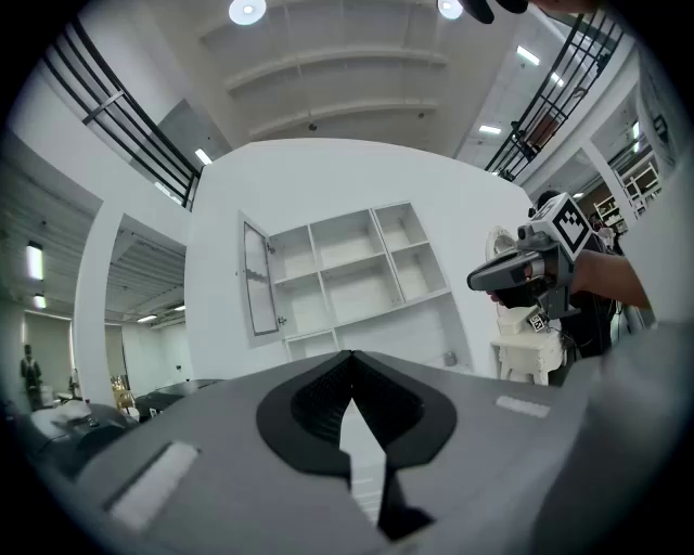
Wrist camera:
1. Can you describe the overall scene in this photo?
This is a fisheye view of a bright indoor space with white walls, ceiling lights and dark railings on an upper level. A white shelving unit with empty-looking compartments and an open glass-fronted door stands in the middle, while a person's arm on the right holds a gray handheld device with a black-and-white marker. Dark gripper jaws are in the foreground.
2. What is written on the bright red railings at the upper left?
The railings are black, with no visible writing.
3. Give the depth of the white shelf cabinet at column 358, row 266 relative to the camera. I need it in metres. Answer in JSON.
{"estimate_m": 0.995}
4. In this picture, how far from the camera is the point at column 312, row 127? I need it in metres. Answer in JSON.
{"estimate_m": 2.882}
